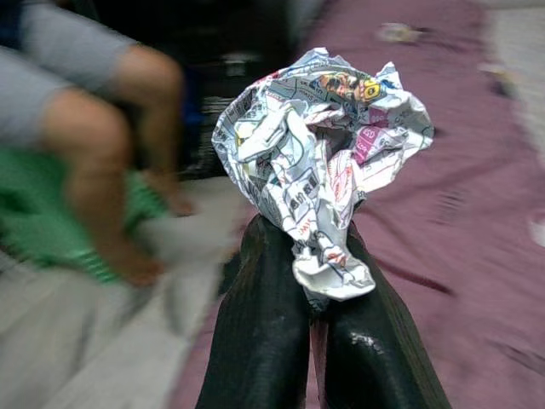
Please determine how far apart the point at column 397, row 20 and the point at column 406, row 279 are. Answer in cm.
Answer: 81.0cm.
Which is the closer of the two, the point at column 274, row 256 or the point at column 477, row 285?
Answer: The point at column 274, row 256.
The point at column 61, row 353: how much farther than the point at column 498, row 289 (cm)?
Answer: 51.2cm.
Estimate the camera's range to the point at column 459, row 268. Answer in cm.
Answer: 42.5cm.
Figure out whether the point at column 397, row 20 or the point at column 406, row 279 is nearer the camera.
Answer: The point at column 406, row 279.
